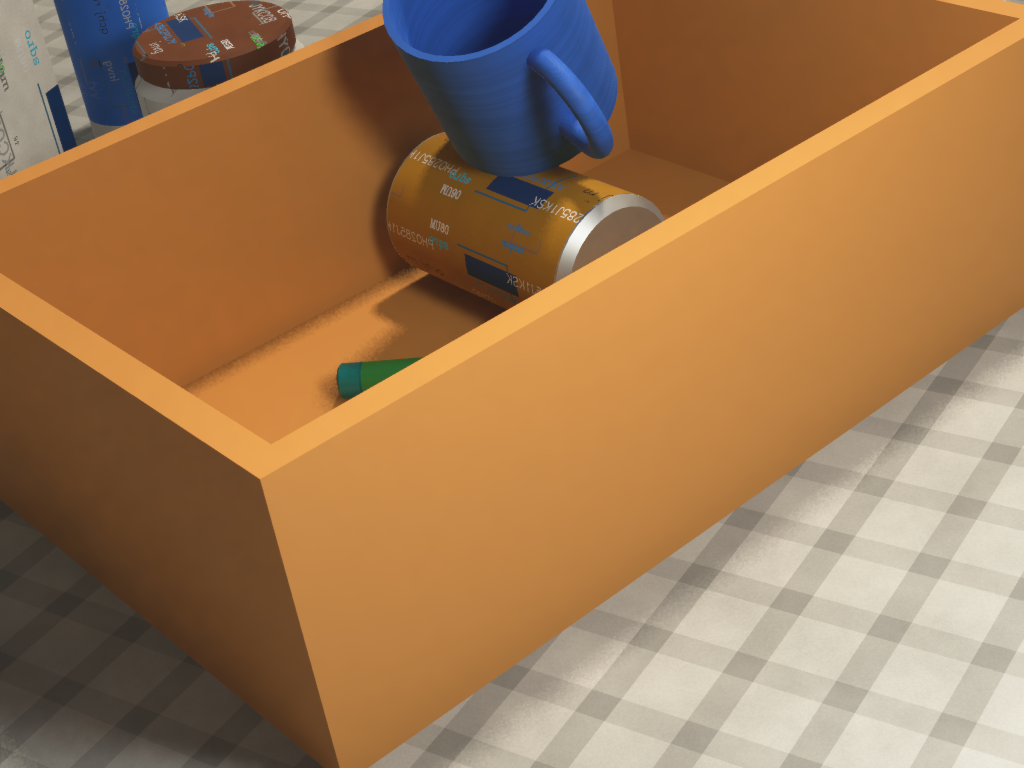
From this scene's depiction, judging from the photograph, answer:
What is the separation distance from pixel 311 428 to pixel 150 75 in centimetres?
40.7

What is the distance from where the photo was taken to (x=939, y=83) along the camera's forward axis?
64.4 centimetres

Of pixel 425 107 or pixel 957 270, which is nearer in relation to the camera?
pixel 957 270

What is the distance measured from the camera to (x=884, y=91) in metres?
0.754

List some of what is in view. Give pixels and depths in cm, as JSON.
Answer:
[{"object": "mug", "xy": [510, 78], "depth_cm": 69.5}]

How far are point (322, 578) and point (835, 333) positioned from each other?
9.09 inches

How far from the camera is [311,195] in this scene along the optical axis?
2.570ft

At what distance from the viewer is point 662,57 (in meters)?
0.855

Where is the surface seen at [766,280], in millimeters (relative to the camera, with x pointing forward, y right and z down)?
(613, 89, -36)

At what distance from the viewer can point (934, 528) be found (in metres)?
0.620

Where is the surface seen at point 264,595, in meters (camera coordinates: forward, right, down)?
(0.533, -0.075, 0.064)

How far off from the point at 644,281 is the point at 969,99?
0.558 feet

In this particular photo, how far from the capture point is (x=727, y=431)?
0.627 m

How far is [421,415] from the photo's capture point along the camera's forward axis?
1.724ft

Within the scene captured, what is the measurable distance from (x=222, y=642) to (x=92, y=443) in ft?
0.264

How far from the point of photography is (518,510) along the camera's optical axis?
568mm

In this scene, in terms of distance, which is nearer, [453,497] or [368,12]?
[453,497]

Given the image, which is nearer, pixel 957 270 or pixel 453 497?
pixel 453 497
